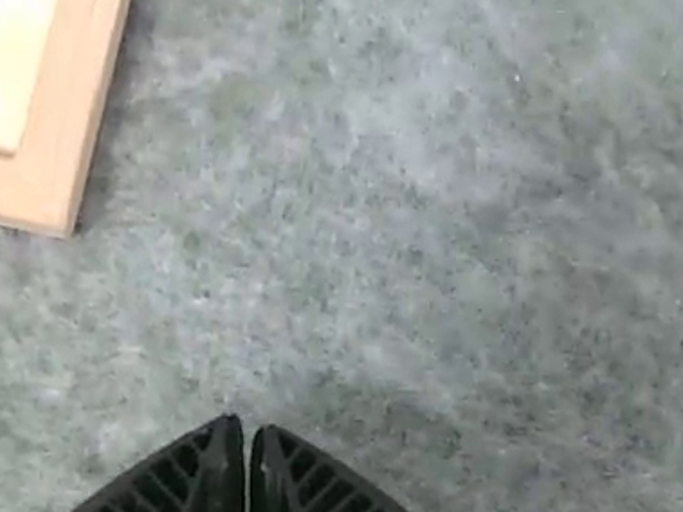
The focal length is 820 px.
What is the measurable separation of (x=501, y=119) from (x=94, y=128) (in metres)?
0.07

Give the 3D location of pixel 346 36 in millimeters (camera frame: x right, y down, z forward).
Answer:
(1, -41, 157)

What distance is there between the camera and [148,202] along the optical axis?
14.5 centimetres

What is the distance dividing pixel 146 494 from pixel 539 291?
84 mm

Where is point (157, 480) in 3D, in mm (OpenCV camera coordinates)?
(-25, 31, 109)

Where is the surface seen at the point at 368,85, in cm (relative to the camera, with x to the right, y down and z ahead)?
(0.5, -3.2, 15.6)

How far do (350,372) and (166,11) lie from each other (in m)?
0.07

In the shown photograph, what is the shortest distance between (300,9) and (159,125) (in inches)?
1.35

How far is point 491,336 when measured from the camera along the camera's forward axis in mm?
153

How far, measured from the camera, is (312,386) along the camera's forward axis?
0.15m

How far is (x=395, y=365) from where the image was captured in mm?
149

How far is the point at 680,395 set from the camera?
0.16 metres

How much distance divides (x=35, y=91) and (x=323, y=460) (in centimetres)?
7.8

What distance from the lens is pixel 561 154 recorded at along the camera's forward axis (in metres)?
0.16

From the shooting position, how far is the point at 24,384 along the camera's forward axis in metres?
0.14

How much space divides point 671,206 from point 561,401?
1.71 inches

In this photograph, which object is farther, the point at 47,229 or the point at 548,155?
the point at 548,155

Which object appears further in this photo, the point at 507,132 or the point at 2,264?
the point at 507,132

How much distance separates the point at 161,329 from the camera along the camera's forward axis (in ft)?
0.47

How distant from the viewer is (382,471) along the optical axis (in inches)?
5.73
